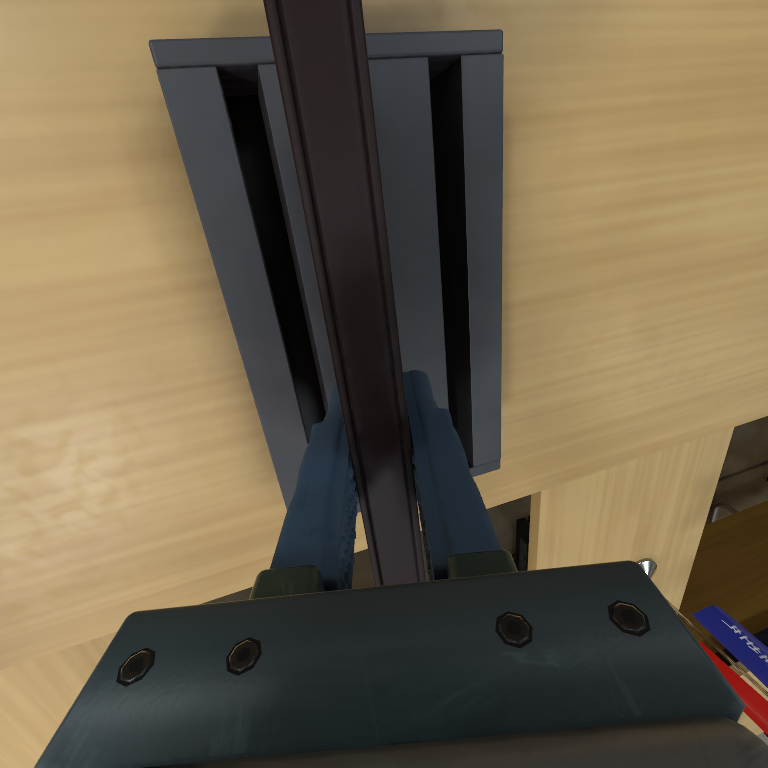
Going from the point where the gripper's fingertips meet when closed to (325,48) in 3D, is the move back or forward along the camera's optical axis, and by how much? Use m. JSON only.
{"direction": "back", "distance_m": 0.097}

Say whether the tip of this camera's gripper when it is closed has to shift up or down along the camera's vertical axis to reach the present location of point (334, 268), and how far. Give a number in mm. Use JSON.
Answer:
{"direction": "up", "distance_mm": 30}

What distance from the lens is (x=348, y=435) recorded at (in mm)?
107

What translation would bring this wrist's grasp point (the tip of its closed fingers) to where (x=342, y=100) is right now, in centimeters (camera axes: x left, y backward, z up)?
(0.7, 9.3, 5.9)

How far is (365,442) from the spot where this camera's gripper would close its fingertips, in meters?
0.06

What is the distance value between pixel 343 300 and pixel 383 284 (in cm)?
1.0

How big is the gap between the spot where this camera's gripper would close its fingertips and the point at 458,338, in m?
0.17

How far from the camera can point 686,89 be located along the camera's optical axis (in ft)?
1.14

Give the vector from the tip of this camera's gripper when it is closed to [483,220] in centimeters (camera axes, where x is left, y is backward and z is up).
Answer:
(-7.2, -10.1, 12.0)

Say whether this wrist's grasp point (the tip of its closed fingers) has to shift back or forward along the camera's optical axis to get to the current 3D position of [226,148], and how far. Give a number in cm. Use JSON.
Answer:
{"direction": "forward", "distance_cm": 4.4}

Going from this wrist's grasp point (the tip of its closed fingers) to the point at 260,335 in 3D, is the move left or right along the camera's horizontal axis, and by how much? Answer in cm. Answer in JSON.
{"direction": "left", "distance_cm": 8.2}

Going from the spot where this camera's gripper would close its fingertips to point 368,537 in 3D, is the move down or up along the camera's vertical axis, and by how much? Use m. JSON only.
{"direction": "down", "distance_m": 0.046}

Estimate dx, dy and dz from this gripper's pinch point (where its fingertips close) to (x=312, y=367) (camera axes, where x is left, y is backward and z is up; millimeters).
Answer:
(61, -163, 18)

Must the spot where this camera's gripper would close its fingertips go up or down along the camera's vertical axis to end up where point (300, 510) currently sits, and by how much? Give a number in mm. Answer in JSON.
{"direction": "down", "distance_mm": 27}

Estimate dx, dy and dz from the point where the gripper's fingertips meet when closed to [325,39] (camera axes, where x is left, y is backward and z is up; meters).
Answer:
(0.010, 0.097, 0.068)

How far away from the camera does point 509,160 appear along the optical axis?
0.32m

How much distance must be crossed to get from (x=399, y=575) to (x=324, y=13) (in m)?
0.15

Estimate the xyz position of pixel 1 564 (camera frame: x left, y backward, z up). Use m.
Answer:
(0.330, -0.326, -0.156)

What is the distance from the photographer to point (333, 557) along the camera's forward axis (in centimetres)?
7.8
